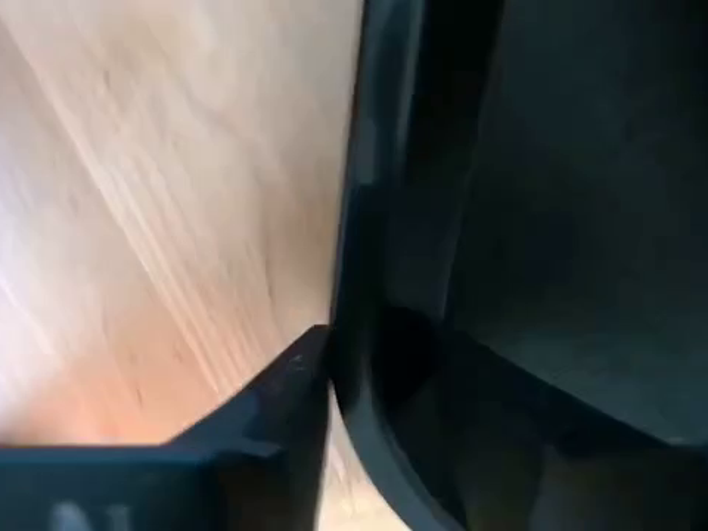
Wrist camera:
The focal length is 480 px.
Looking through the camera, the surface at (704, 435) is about 10.5 cm away.
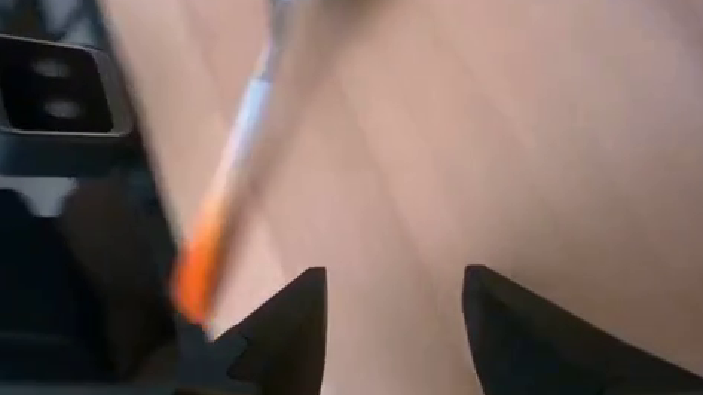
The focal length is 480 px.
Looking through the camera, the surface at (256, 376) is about 5.9 cm away.
